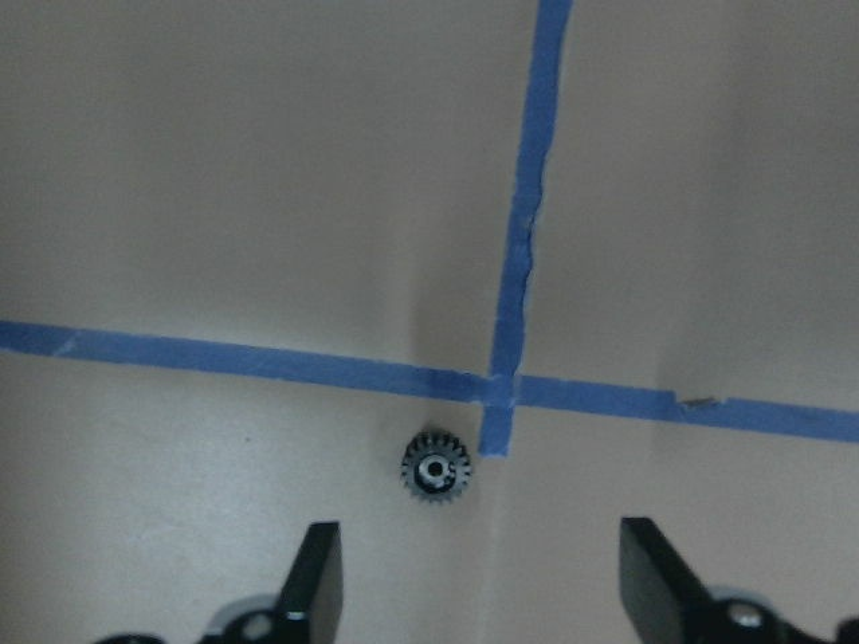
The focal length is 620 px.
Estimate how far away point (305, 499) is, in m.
0.206
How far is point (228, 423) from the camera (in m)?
0.203
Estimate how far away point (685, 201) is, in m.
0.191
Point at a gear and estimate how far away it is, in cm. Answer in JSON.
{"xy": [436, 463], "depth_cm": 19.9}
